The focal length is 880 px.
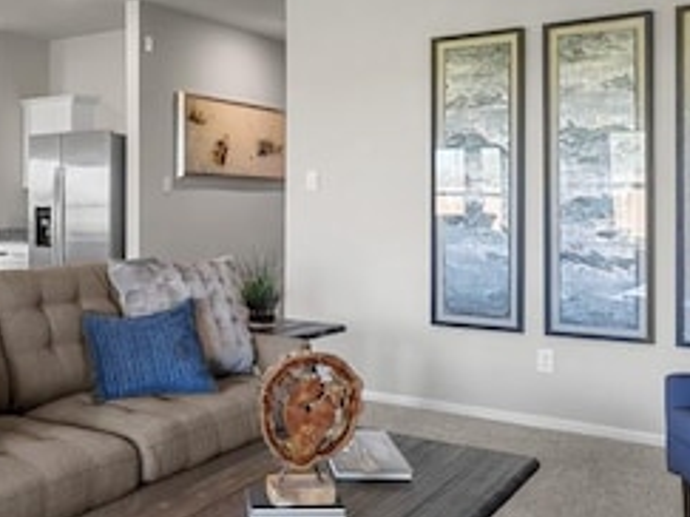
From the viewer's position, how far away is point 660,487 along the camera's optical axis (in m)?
3.77

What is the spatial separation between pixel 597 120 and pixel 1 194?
4.89 meters

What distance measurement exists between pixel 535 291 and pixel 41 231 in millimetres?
4028

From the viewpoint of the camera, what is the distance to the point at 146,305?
3.30 metres

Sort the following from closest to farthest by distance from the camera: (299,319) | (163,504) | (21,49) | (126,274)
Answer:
(163,504)
(126,274)
(299,319)
(21,49)

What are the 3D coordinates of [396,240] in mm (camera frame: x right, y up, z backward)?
(267, 114, -5072)

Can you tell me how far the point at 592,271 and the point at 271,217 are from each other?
12.6ft

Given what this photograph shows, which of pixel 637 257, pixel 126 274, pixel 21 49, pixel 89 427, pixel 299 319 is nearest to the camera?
pixel 89 427

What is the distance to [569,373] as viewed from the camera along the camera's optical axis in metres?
4.64

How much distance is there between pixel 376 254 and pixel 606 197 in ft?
4.24

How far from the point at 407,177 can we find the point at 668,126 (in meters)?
1.34

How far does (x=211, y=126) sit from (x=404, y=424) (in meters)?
3.25

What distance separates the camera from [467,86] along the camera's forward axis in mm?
4790

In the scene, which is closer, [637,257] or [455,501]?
[455,501]

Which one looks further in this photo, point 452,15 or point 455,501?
point 452,15

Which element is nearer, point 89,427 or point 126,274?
point 89,427

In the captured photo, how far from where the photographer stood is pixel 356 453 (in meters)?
2.31

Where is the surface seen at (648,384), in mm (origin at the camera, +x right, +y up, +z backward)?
(1394, -576, -4466)

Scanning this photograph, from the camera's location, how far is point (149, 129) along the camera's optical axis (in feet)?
20.4

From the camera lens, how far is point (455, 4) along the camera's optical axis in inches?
191

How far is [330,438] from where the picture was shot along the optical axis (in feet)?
6.64

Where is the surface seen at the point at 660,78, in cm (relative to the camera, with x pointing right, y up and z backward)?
(145, 86, -434)

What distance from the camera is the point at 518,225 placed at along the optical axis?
15.4 feet
